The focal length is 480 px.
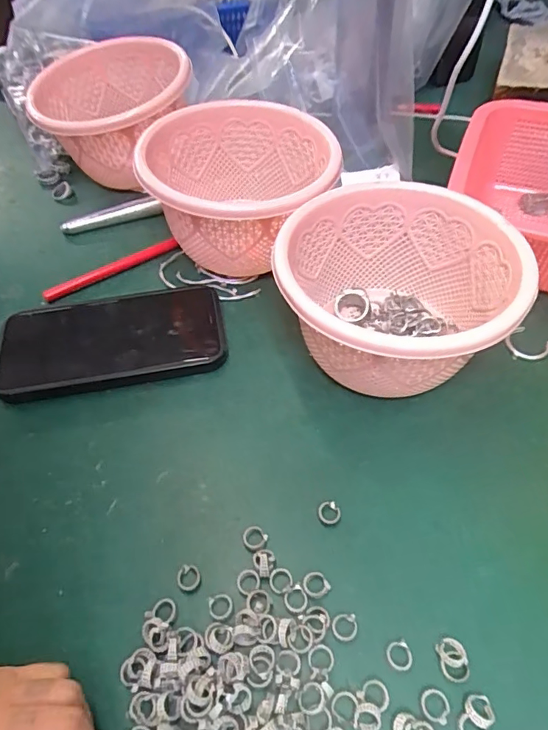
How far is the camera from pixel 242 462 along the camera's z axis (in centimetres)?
30.3

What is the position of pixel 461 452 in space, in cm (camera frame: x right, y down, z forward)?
(11.8, 5.5, 30.3)

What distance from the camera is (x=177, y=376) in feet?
1.12

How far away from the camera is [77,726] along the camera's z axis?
0.617 ft

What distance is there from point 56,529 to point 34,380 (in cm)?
10.5

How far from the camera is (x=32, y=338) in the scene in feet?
1.15

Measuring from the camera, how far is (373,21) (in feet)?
1.55

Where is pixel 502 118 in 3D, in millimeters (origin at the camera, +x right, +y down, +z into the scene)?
(200, -216, 423)

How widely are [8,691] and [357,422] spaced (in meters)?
0.23

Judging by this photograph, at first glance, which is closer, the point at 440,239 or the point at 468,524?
the point at 468,524

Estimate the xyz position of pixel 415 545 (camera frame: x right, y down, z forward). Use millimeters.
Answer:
(79, 100, 268)

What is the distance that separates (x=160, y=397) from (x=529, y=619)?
25.0cm

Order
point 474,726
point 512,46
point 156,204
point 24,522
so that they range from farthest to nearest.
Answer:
point 512,46, point 156,204, point 24,522, point 474,726

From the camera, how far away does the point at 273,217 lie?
33.2 centimetres

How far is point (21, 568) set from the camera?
26.4 cm

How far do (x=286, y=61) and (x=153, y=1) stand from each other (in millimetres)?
228

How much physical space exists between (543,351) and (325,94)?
39.1 cm

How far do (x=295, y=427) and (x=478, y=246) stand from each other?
0.17 metres

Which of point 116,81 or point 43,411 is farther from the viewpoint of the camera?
point 116,81

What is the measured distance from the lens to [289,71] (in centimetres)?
40.2

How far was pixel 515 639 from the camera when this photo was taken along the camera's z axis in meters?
0.24

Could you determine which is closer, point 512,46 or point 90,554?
point 90,554

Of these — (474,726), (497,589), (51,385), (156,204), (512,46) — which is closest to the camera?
(474,726)
